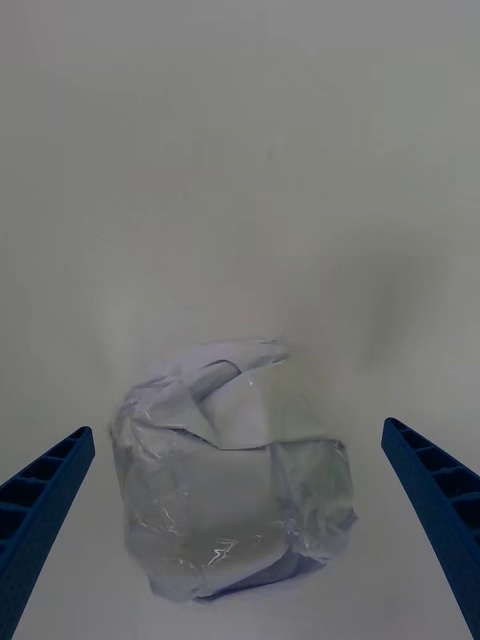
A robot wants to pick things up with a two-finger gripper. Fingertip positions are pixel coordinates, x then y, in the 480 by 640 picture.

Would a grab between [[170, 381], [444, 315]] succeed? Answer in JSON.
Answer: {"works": false, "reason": "finger_hits_object"}

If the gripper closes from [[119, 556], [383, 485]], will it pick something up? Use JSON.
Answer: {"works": true}

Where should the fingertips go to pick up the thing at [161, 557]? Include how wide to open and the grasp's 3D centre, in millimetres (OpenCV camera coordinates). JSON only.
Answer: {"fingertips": [[100, 486], [364, 420]], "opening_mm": 85, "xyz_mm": [-1, 41, 123]}

